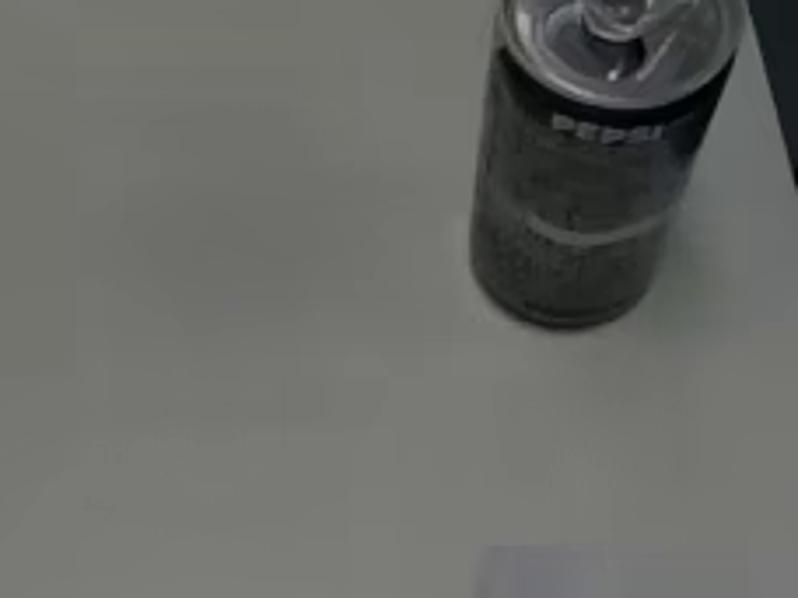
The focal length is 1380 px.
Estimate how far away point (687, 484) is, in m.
0.35
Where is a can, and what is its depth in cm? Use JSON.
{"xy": [603, 71], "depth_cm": 29.1}
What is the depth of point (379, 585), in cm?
34.7
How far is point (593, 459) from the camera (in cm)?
35.6
